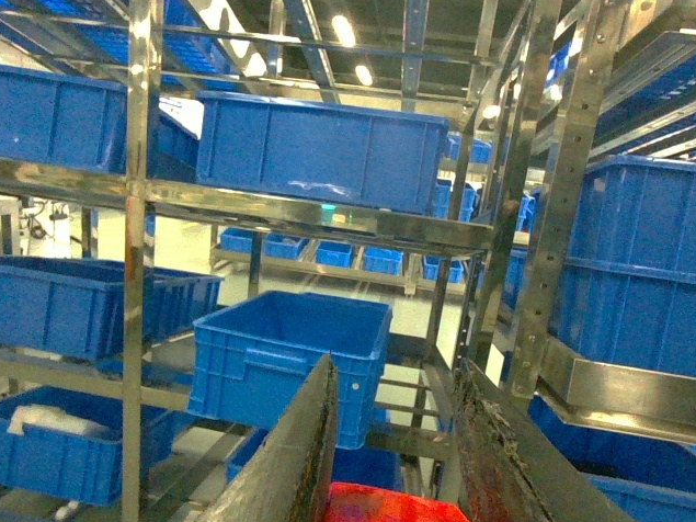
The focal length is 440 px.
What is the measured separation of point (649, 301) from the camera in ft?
2.144

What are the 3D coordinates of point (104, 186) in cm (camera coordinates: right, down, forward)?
(-45.3, -13.7, 82.2)

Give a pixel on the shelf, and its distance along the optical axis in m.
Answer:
[324, 216], 0.768 m

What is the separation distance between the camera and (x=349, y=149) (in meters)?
0.812

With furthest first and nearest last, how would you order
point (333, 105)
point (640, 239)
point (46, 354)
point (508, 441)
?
1. point (46, 354)
2. point (333, 105)
3. point (640, 239)
4. point (508, 441)

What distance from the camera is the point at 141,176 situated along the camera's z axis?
80.7 cm

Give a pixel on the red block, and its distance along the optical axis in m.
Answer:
[387,505], 0.085 m

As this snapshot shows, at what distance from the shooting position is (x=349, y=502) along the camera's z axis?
86mm

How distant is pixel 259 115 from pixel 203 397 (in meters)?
0.524

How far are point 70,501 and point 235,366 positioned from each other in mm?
783

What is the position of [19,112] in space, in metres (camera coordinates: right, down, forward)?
(-0.660, -0.299, 0.893)

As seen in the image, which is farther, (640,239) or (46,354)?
(46,354)

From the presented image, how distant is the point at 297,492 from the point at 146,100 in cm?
86.4

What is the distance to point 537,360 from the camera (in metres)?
0.789

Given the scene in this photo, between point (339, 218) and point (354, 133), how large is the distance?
0.556 feet

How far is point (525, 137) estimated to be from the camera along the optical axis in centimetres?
71.0

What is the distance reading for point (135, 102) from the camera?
79.0cm

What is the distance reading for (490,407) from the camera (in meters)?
0.078

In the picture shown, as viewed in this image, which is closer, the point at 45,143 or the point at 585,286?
the point at 585,286
